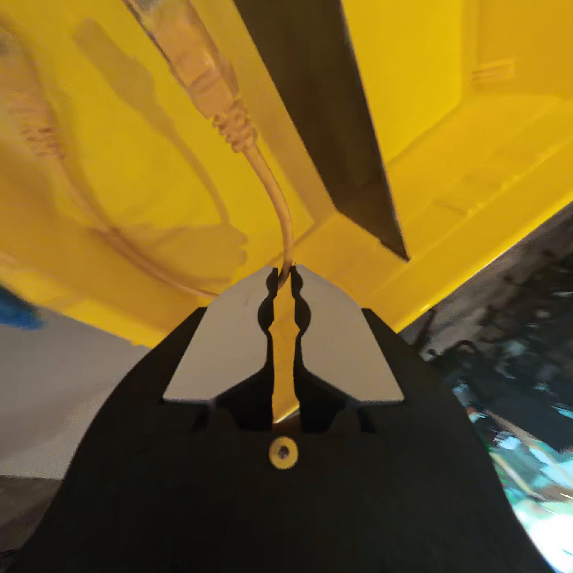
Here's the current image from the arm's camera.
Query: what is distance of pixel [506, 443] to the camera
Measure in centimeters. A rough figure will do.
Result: Its depth is about 401 cm.
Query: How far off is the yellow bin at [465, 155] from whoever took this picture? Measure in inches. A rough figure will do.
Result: Looks like 6 in.
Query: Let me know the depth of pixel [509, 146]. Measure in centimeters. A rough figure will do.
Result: Around 15 cm.
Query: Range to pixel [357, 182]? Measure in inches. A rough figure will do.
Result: It's about 5 in away.
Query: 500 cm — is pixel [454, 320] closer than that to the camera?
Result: Yes.
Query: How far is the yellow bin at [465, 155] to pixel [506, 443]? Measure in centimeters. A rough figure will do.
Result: Roughly 590 cm.
